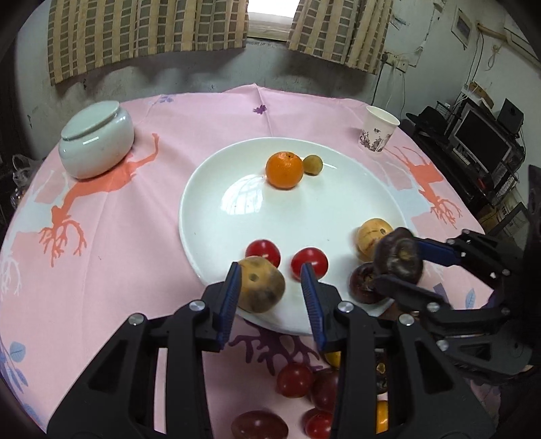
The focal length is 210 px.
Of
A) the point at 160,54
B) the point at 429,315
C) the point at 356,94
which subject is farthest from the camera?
the point at 356,94

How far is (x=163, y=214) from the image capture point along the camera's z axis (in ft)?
0.66

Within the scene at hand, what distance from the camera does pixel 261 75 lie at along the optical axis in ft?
2.59

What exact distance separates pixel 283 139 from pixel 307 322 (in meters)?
0.24

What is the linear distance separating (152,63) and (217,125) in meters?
0.69

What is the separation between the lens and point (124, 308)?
5.46 inches

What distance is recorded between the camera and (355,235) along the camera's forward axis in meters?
0.23

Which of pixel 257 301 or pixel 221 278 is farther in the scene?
pixel 221 278

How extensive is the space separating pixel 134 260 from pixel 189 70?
33.95 inches

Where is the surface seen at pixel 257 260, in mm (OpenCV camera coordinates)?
(-9, 32, 143)

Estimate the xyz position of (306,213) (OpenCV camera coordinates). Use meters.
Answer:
(0.043, 0.000, 0.240)

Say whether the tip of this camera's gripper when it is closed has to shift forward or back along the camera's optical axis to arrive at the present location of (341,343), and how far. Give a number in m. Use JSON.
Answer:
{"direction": "back", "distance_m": 0.066}

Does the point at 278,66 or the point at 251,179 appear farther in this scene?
the point at 278,66

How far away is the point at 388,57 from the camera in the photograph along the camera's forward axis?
741 mm

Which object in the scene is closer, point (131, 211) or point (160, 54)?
point (131, 211)

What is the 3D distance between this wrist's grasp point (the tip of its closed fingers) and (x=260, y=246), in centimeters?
4.4

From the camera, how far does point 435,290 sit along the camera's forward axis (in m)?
0.20

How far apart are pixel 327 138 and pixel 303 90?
70.5cm

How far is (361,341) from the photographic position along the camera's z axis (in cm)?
5.7

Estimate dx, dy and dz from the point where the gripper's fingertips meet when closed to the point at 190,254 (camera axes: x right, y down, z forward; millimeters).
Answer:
(-62, -3, 23)

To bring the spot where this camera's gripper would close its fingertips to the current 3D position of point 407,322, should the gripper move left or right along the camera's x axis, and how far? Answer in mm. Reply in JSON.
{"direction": "right", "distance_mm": 55}

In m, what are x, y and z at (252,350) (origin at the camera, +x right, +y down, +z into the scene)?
(-0.014, 0.111, 0.143)

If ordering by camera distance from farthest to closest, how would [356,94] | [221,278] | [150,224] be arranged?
1. [356,94]
2. [150,224]
3. [221,278]

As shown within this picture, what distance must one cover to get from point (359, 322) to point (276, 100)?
0.47 m

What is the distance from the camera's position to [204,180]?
0.22 meters

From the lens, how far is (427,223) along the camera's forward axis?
26.6cm

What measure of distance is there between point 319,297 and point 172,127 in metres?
0.34
